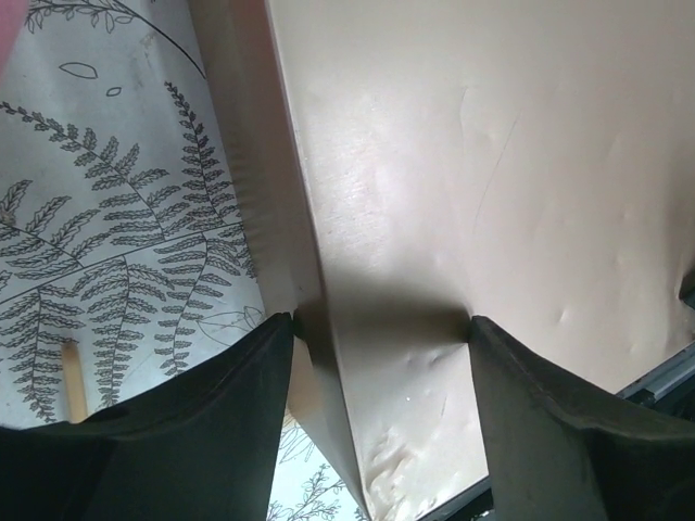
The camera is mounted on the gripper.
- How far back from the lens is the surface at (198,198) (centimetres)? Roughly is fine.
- Estimated at 16 cm.
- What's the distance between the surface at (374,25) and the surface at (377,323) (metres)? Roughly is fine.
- About 0.07 m.
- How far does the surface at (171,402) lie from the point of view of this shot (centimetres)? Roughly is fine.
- Approximately 8 cm.
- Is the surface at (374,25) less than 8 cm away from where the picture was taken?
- nope
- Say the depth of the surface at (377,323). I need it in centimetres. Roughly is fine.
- 13 cm or so.
